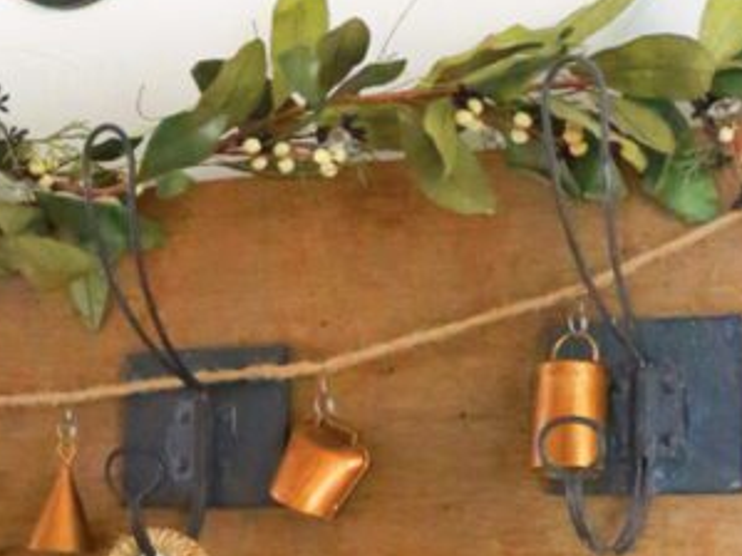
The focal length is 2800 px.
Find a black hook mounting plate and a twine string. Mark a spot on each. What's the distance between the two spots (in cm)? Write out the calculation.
Black hook mounting plate: at (681, 405), depth ≈ 143.6 cm
Twine string: at (264, 368), depth ≈ 152.5 cm
Offset in the image plane ≈ 21.2 cm
Depth offset = 152.5 - 143.6 = 8.9 cm
Total distance = sqrt(offset in the image plane^2 + depth offset^2) = sqrt(21.2^2 + 8.9^2) = 23.0 cm
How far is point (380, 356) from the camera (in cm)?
150.7
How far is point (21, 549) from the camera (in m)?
1.62
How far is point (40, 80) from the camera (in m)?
1.66
